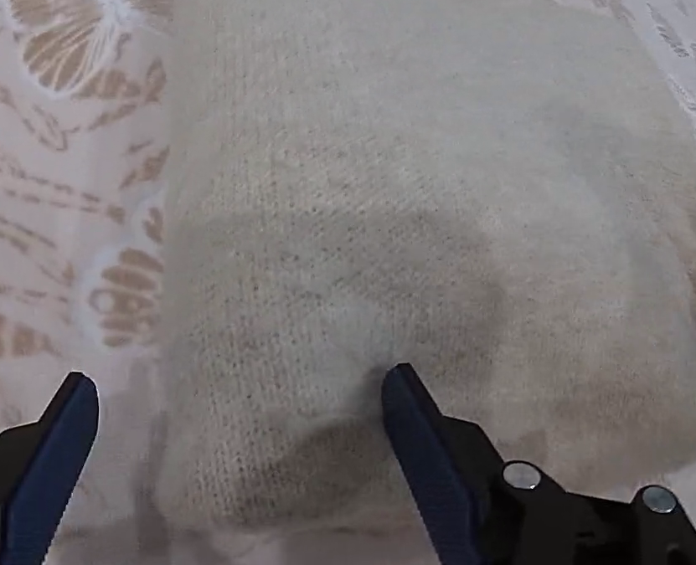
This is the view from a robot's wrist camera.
### Ranking the point at (x=17, y=371) and the point at (x=224, y=362) by distance from the camera, which comes out farther?
The point at (x=17, y=371) is more distant.

### Estimate how far the point at (x=17, y=371) lies from the point at (x=45, y=2) in the physical scene.
That's roughly 19.7 cm.

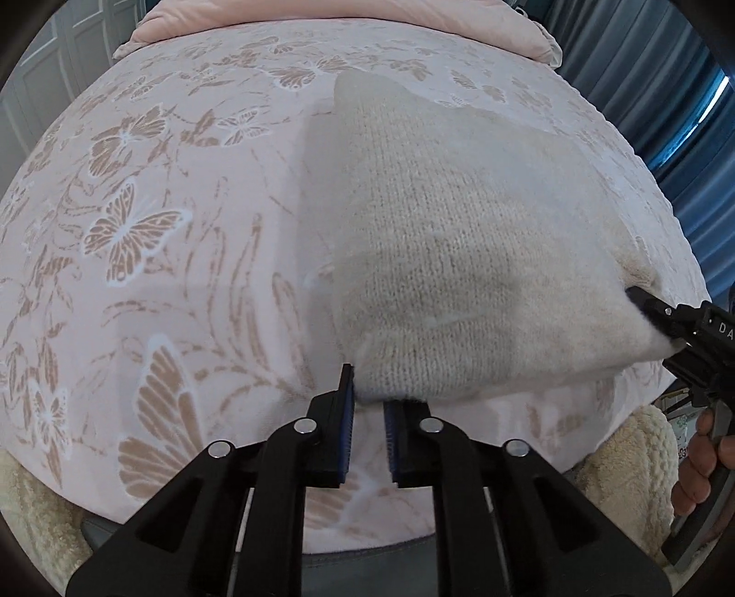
### Ranking the point at (x=238, y=275) and the point at (x=183, y=172) by distance from the camera, which comes out farther?
The point at (x=183, y=172) is more distant.

### Estimate how far the point at (x=183, y=172) lies from the point at (x=345, y=400) in the physical scene.
That's roughly 22.7 cm.

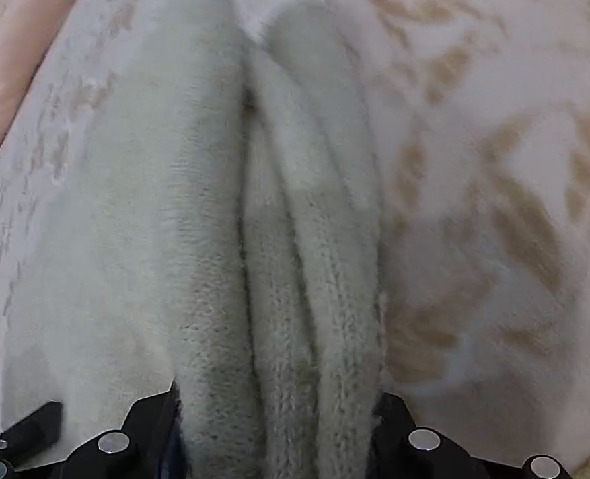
### Ranking the point at (x=389, y=253) and the point at (x=344, y=356) by distance from the camera, which comes out farther?
The point at (x=389, y=253) is more distant.

### Estimate how far the point at (x=238, y=440) lies from the point at (x=344, y=356) in the physical scene.
That's roughly 3.3 cm.

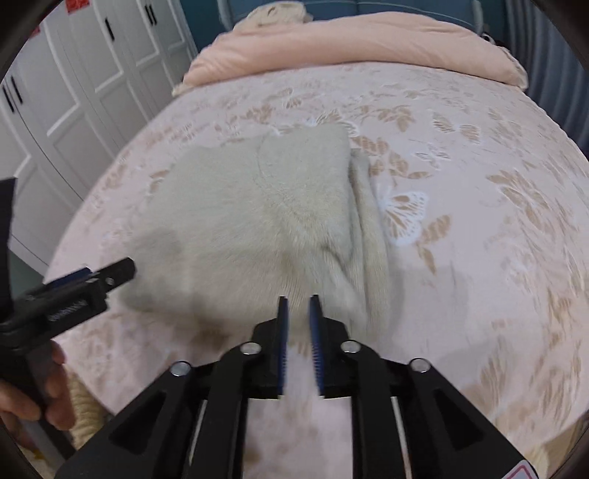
### Ranking the point at (x=158, y=170) and the point at (x=432, y=278) by distance from the camera, which comes out farther?
The point at (x=158, y=170) is more distant.

### Estimate how far the point at (x=115, y=355) lies from the point at (x=292, y=376) in the physical scene.
That's roughly 22.3 cm.

